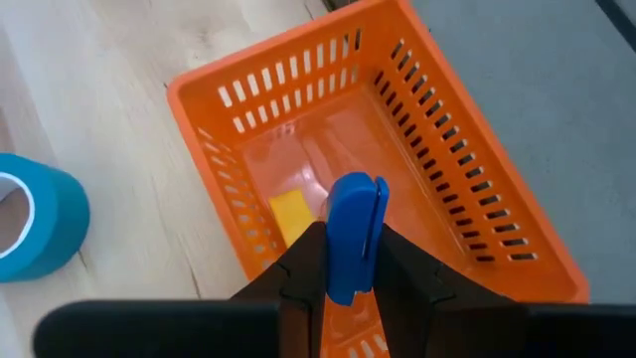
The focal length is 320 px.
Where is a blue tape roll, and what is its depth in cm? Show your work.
Pixel: (62, 217)
Opposite edges: (44, 165), (44, 274)
Apparent span = 274 - 165 = 109 px
True span ≈ 5.4 cm
Distance from the camera = focal length × true span / apparent span = 320 × 5.4 / 109 = 15.9 cm
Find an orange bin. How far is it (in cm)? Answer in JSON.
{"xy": [467, 179], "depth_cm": 15.2}
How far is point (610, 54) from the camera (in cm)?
102.8
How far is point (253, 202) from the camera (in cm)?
16.5
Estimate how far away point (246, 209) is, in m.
0.145
